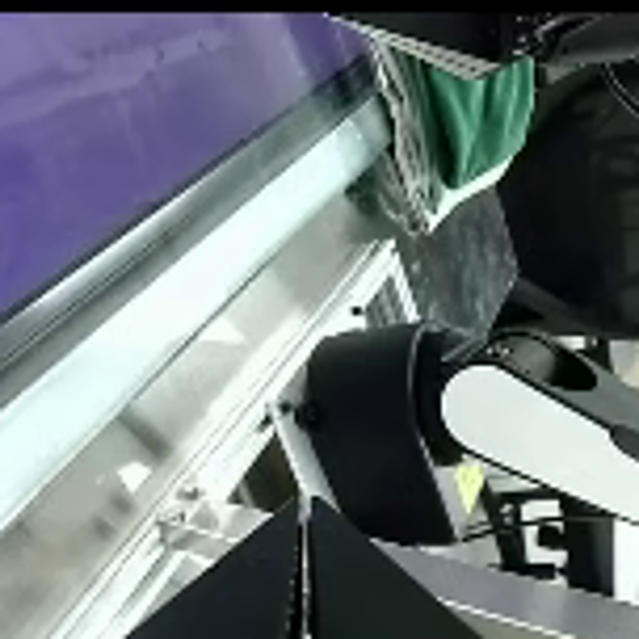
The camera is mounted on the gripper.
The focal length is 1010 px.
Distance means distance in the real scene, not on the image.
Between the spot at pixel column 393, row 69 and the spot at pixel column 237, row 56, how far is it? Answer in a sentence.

As the crow flies, the spot at pixel column 237, row 56 to the spot at pixel column 393, row 69 is 0.188 m.

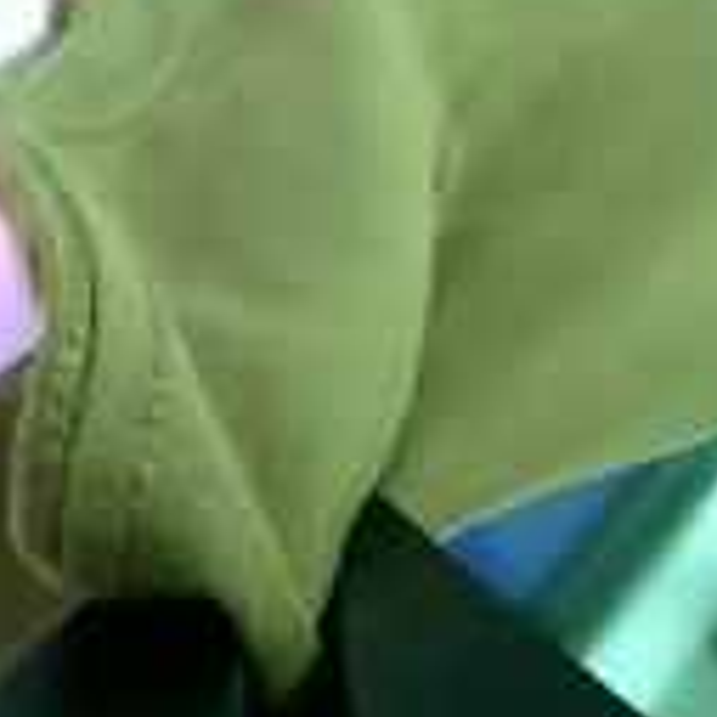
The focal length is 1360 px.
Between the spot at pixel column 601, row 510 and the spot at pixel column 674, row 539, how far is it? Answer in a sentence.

As the crow flies, the spot at pixel column 674, row 539 to the spot at pixel column 601, row 510 is 0.043 m.

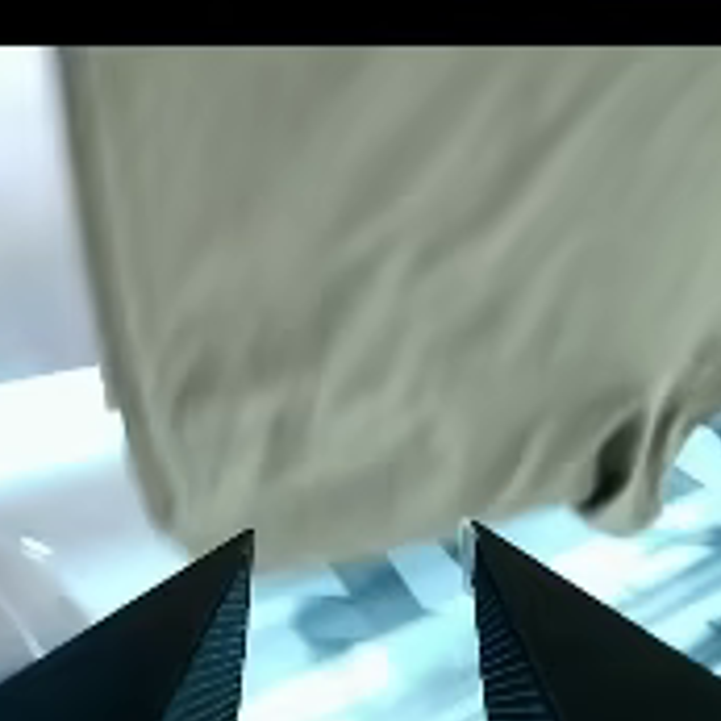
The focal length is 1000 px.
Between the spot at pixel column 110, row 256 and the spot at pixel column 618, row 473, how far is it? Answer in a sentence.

As the crow flies, the spot at pixel column 618, row 473 to the spot at pixel column 110, row 256 is 0.306 m.

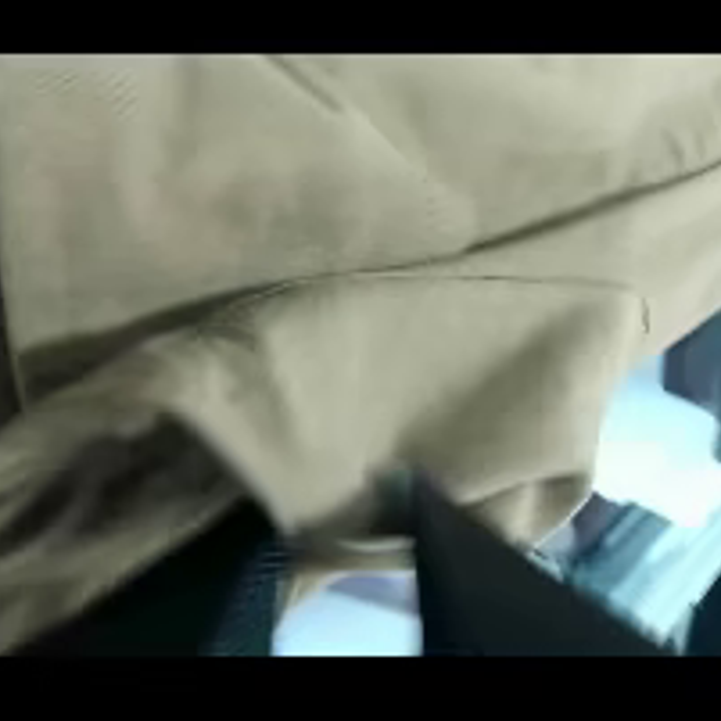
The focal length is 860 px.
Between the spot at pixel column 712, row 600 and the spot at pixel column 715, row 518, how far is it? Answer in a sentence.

As the crow flies, the spot at pixel column 715, row 518 to the spot at pixel column 712, row 600 is 0.072 m.

